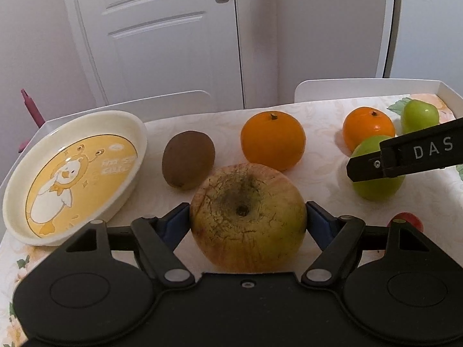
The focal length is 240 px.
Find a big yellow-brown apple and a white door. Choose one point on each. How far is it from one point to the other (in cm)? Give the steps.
Big yellow-brown apple: at (248, 218), depth ≈ 12.0 cm
White door: at (162, 9), depth ≈ 91.5 cm
Difference in the image plane ≈ 79.9 cm
Depth difference = 91.5 − 12.0 = 79.5 cm
Total distance = √(difference in the image plane² + depth difference²) = √(79.9² + 79.5²) = 112.7 cm
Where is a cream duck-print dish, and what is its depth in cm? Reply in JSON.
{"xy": [75, 170], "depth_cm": 23.6}
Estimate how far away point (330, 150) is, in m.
0.250
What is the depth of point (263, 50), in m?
1.117
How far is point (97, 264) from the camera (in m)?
0.058
